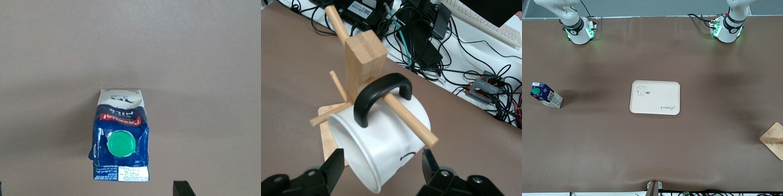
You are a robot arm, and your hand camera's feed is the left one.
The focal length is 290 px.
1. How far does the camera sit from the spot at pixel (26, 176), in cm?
About 57.2 cm from the camera.
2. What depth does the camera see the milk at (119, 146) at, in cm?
That's 35.1 cm.
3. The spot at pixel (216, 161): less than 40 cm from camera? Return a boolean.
False
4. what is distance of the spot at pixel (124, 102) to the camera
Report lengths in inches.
Depth: 18.2 in.
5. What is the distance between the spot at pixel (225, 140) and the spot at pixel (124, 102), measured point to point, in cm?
I get 23.5 cm.
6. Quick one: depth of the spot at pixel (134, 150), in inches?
It's roughly 13.8 in from the lens.
